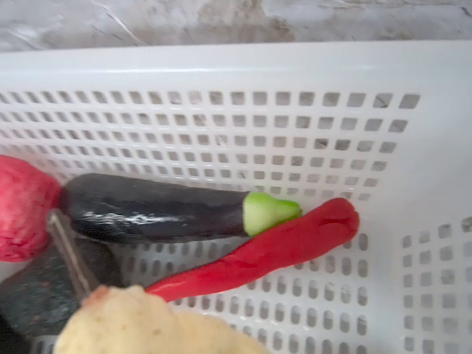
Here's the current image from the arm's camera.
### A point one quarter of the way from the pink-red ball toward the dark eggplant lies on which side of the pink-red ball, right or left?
right

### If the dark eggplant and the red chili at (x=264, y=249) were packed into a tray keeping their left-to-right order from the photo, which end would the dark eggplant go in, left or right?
left

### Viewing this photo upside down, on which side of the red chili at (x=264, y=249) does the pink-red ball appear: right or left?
right

